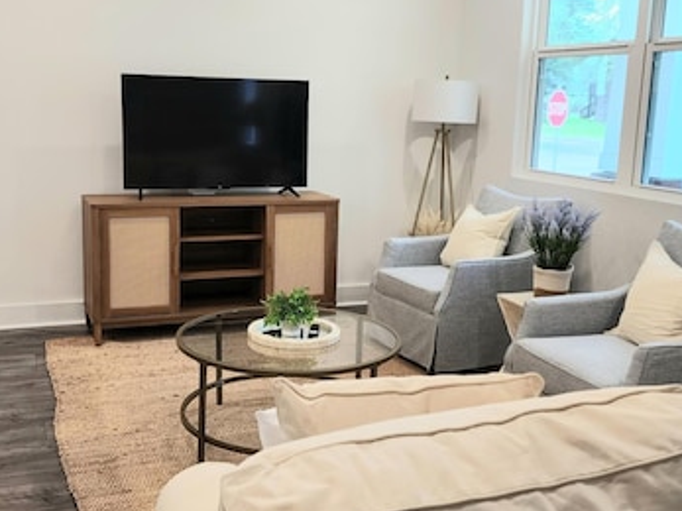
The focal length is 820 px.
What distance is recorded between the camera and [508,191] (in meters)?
5.20

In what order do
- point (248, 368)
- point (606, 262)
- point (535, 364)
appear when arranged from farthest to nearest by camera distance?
point (606, 262) → point (535, 364) → point (248, 368)

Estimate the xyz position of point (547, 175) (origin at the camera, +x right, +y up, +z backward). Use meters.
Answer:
(1.24, 0.48, -5.02)

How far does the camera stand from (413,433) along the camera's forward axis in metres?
1.16

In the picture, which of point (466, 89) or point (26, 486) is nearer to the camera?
point (26, 486)

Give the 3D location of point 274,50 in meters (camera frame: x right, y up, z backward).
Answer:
(-0.42, 1.30, -5.17)

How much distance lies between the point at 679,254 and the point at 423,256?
1551 millimetres

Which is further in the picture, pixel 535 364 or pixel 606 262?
pixel 606 262

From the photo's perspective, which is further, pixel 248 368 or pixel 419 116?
pixel 419 116

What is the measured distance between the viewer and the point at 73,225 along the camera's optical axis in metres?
4.84

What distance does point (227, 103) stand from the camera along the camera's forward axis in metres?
4.84

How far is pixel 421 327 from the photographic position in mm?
4229

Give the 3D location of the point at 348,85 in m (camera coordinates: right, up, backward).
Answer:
(0.05, 1.12, -5.42)

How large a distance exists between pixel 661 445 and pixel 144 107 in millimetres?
3956

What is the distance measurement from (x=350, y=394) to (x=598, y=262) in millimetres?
3413

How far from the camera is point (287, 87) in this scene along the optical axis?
197 inches

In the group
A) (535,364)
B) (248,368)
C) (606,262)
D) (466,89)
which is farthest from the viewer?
(466,89)

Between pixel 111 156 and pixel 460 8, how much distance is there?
2587mm

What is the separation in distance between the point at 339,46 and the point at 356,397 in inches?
166

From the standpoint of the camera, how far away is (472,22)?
558cm

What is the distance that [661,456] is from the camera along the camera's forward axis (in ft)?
3.81

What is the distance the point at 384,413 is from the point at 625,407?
0.41m

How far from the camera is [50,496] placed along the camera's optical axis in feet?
9.27
